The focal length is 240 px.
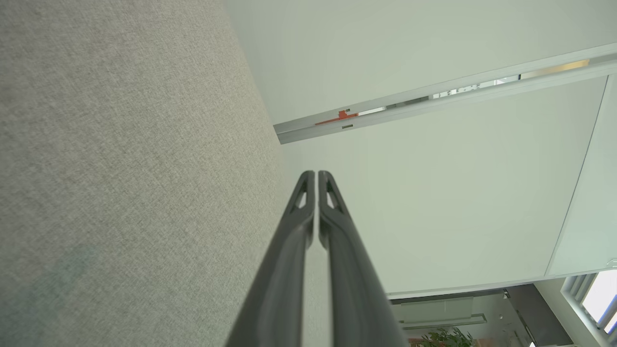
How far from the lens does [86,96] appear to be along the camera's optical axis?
13.8 cm

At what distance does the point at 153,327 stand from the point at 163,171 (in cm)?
11.0

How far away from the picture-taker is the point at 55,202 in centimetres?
11.7

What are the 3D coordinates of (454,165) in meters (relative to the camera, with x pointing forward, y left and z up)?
(0.779, -0.487, 0.004)

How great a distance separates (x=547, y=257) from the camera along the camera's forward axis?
0.94m

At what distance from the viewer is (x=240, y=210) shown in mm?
268

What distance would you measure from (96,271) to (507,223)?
117.0 centimetres

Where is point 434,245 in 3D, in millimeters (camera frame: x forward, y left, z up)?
(980, -529, -332)

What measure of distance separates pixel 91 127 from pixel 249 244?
0.19 m

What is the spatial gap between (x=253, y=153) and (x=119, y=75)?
0.18 meters

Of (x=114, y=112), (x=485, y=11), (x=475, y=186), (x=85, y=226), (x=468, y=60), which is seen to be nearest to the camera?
(x=85, y=226)

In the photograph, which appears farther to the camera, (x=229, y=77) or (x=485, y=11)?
(x=485, y=11)

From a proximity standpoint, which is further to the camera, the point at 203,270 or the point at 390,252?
the point at 390,252

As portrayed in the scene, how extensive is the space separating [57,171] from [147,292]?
0.09 metres

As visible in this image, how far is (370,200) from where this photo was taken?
896 millimetres

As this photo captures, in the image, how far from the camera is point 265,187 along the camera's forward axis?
339mm

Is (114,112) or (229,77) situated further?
(229,77)

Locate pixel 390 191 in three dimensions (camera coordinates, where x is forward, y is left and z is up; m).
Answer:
(0.862, -0.300, -0.091)

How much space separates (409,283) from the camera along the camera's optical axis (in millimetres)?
1133

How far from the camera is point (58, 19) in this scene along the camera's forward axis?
12.9 centimetres

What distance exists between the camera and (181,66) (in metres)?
0.22

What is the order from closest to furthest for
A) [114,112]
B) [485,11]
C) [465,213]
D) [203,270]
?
[114,112] → [203,270] → [485,11] → [465,213]

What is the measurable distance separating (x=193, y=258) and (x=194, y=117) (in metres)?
0.13
